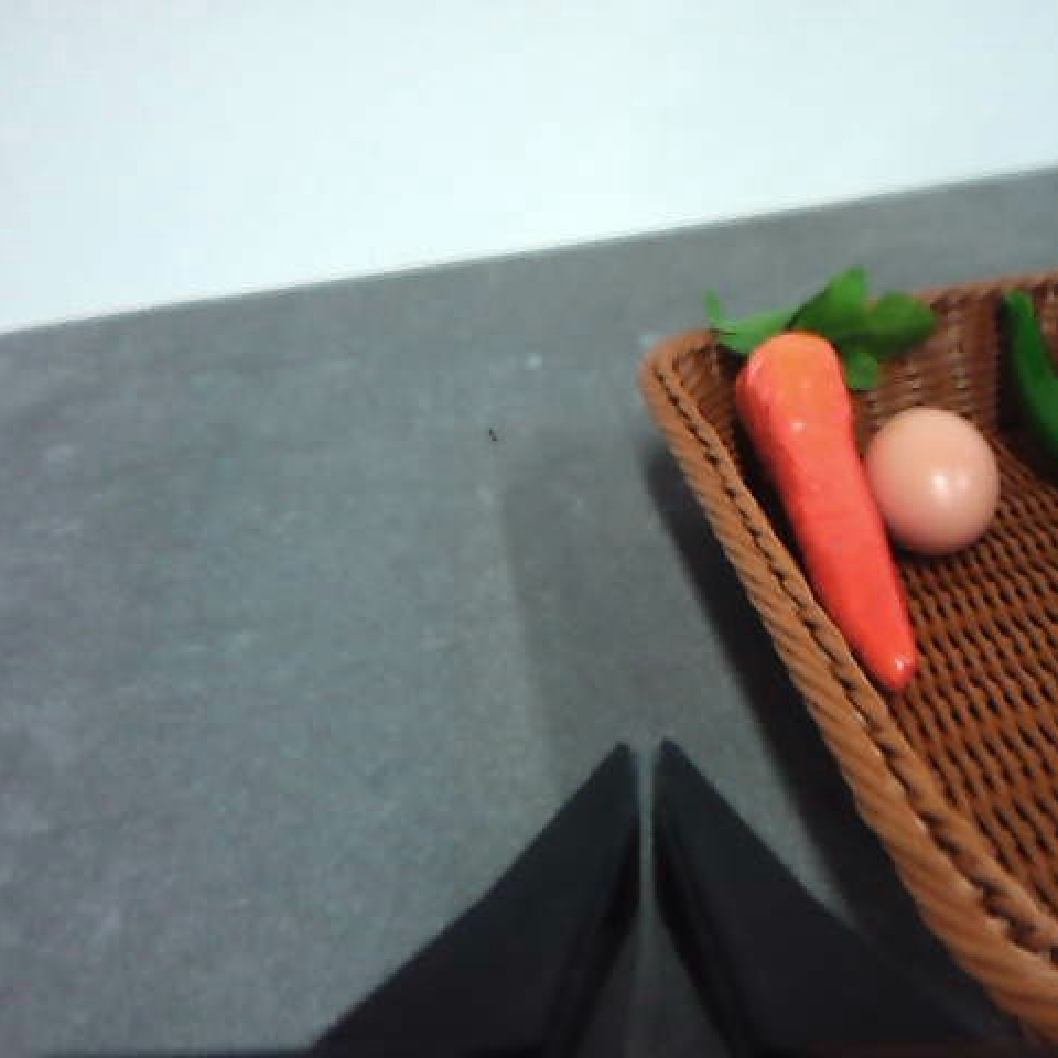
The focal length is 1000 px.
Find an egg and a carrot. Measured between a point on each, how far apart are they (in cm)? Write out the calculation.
Egg: at (931, 468), depth ≈ 32.4 cm
Carrot: at (794, 402), depth ≈ 33.8 cm
Difference in the image plane ≈ 4.8 cm
Depth difference = 33.8 − 32.4 = 1.4 cm
Total distance = √(difference in the image plane² + depth difference²) = √(4.8² + 1.4²) = 5.0 cm
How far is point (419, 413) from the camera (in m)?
0.51
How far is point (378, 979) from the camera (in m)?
0.24
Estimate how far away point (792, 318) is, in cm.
38.3
